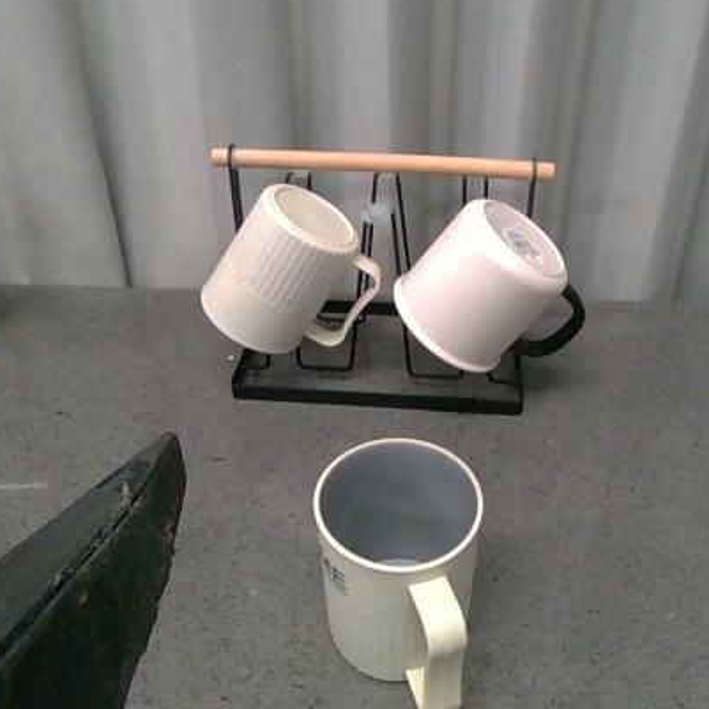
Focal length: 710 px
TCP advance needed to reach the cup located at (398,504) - 21 centimeters
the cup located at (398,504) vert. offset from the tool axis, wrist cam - 23 centimeters down
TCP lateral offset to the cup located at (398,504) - 1 centimeter to the left
